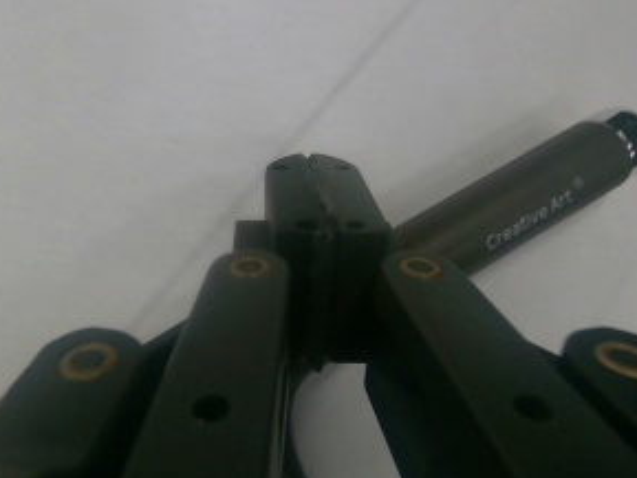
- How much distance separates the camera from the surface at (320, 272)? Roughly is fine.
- roughly 8 centimetres
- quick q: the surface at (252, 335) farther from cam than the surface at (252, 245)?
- nope
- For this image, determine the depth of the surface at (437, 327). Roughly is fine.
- roughly 7 centimetres
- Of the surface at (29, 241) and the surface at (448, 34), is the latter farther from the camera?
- yep
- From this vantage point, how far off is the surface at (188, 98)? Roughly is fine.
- roughly 11 centimetres
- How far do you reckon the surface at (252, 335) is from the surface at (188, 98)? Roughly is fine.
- roughly 7 centimetres
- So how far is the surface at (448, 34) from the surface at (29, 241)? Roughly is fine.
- roughly 12 centimetres
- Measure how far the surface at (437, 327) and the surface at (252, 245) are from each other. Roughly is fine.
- roughly 4 centimetres
